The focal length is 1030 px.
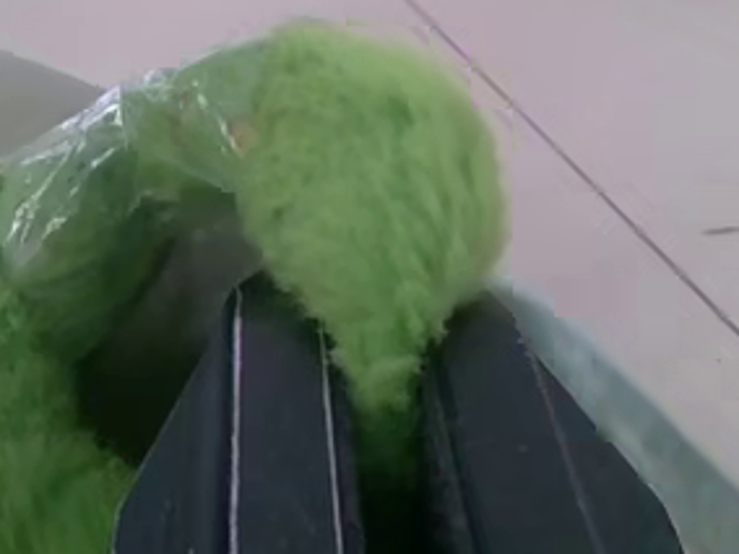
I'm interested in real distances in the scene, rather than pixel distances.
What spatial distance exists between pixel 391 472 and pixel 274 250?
0.77 inches

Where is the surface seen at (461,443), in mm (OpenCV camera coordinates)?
(6, 11, 67)

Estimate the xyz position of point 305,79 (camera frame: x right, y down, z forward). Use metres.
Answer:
(-0.005, -0.017, 0.086)

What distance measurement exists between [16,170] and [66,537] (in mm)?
36

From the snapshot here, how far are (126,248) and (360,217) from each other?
2.8 cm

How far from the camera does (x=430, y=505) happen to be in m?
0.068

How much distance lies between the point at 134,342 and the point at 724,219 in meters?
0.249

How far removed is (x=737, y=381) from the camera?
0.280m

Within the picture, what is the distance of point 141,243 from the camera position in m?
0.096

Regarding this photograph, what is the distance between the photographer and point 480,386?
0.071 metres

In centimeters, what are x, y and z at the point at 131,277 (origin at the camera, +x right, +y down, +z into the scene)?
(-2.3, 0.0, 9.7)

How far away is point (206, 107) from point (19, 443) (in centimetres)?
3.4

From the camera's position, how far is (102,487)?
89 mm

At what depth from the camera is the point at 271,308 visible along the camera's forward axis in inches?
3.14

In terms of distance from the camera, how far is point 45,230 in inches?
3.70

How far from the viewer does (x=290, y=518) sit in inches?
2.44

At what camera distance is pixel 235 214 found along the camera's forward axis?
0.092 m

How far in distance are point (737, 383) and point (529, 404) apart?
22.6 cm
